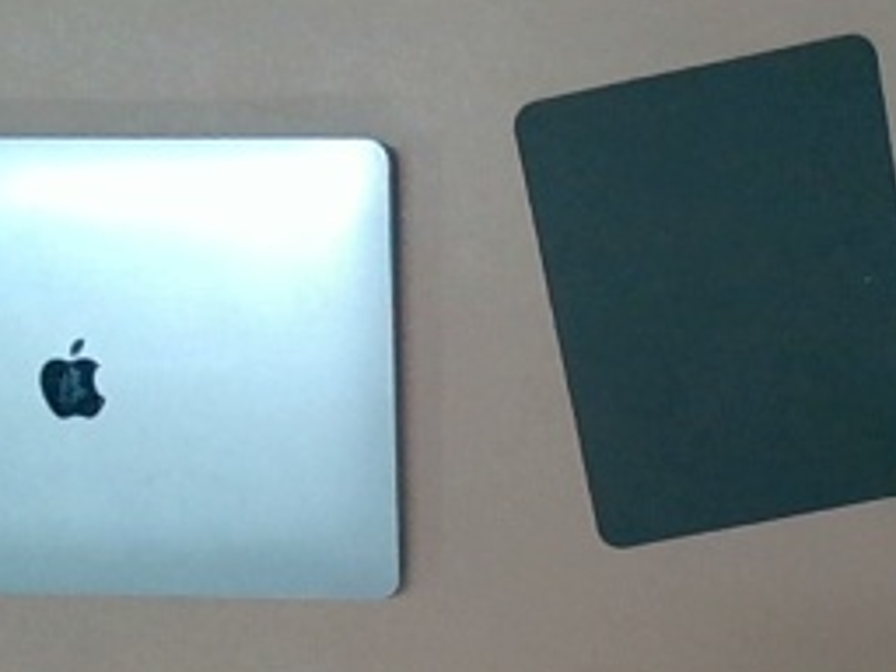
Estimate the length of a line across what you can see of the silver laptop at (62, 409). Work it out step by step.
Real span ≈ 21.0 cm
Endpoints: (61, 592), (64, 140)
Span in the image = √((64 − 61)² + (592 − 140)²) = 452 px
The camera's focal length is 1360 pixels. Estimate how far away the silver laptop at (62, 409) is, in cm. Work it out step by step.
Distance = focal length × real span ÷ span in the image = 1360 × 21.0 ÷ 452 = 63.2 cm
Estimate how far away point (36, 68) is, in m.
0.606
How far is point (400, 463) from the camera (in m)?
0.638
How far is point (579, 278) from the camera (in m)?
0.618
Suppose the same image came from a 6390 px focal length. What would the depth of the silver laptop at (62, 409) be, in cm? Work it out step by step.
Distance = focal length × real span ÷ span in the image = 6390 × 21.0 ÷ 452 = 296.9 cm
